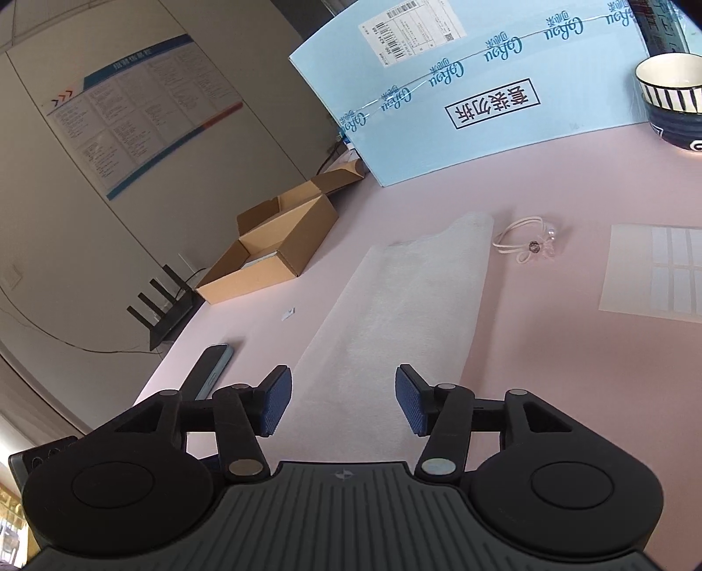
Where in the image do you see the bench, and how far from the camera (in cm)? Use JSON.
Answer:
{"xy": [527, 352], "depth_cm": 17.4}

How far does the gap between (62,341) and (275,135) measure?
6.189ft

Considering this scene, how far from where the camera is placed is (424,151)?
1.481ft

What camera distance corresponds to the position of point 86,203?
1.220 m

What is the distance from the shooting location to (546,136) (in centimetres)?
32.8

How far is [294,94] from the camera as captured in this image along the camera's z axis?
2.292 meters

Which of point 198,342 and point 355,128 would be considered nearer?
point 355,128

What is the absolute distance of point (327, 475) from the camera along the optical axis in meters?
0.054

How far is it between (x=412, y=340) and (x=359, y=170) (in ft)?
1.678

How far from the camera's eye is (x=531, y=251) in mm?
228

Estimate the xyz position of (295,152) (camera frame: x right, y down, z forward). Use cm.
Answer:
(-33.5, -104.5, 224.9)

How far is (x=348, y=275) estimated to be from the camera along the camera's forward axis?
385 millimetres

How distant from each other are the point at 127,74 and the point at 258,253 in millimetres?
1770

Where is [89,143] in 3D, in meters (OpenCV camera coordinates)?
(-1.325, -0.793, 1.208)

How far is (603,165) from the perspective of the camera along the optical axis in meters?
0.232

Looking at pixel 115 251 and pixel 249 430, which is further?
pixel 115 251

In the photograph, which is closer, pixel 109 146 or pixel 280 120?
pixel 109 146

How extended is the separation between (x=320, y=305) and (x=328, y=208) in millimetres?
240

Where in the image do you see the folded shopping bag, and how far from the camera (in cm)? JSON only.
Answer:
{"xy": [395, 299], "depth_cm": 28.8}
